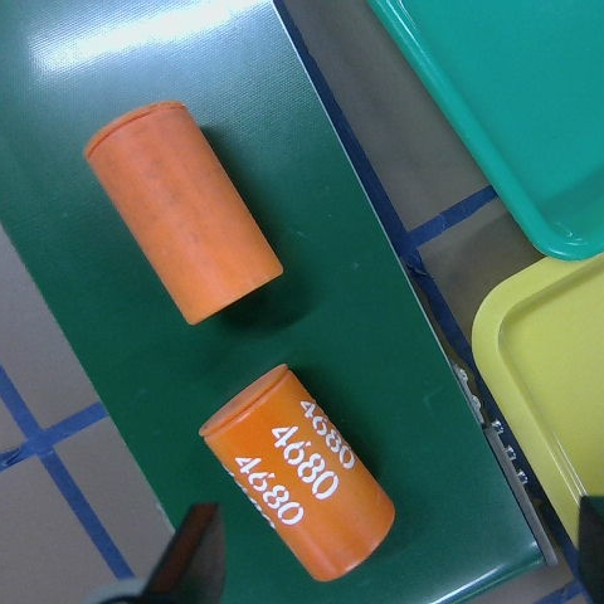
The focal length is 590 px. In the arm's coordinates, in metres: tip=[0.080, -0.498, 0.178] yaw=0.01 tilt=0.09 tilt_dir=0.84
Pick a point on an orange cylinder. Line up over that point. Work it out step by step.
Orange cylinder: at (271, 437)
Going straight down, the gripper lands at: (365, 417)
Gap right in the image ≈ -0.041 m
Gap up in the image ≈ 0.002 m
Image right, in the arm's axes = (cos(yaw), sin(yaw)) = (cos(0.01), sin(0.01)) = (1.000, 0.010)
Image up, in the arm's axes = (-sin(yaw), cos(yaw)) = (-0.010, 1.000)
Move = gap right · image right + gap up · image up = -0.041 · (1.000, 0.010) + 0.002 · (-0.010, 1.000) = (-0.041, 0.002) m
Goal = tip + move = (0.080, -0.498) + (-0.041, 0.002) = (0.039, -0.496) m
Length of the move = √((-0.041)² + 0.002²) = 0.041 m
Lined up already (within 0.02 m)? 0.041 ≥ 0.02, so no
